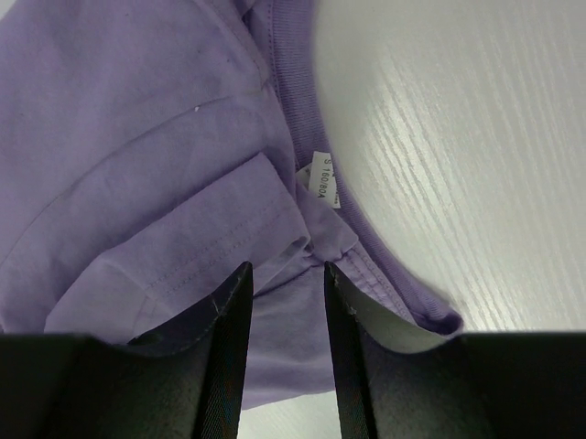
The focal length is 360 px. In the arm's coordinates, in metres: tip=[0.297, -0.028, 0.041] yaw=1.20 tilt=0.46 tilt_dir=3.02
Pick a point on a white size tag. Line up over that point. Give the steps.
White size tag: pixel (322, 178)
Spot straight below the gripper: (291, 249)
Gap right in the image ≈ 0.013 m
Gap up in the image ≈ 0.031 m
Image right, in the arm's axes = (cos(yaw), sin(yaw)) = (cos(1.20), sin(1.20)) = (0.362, 0.932)
Image up, in the arm's axes = (-sin(yaw), cos(yaw)) = (-0.932, 0.362)
Move = gap right × image right + gap up × image up = 0.013 × (0.362, 0.932) + 0.031 × (-0.932, 0.362) = (-0.024, 0.023) m
Target = tip + move = (0.297, -0.028) + (-0.024, 0.023) = (0.273, -0.005) m
Distance to move = √((-0.024)² + 0.023²) = 0.033 m
Lined up already (within 0.02 m)? 0.033 ≥ 0.02, so no
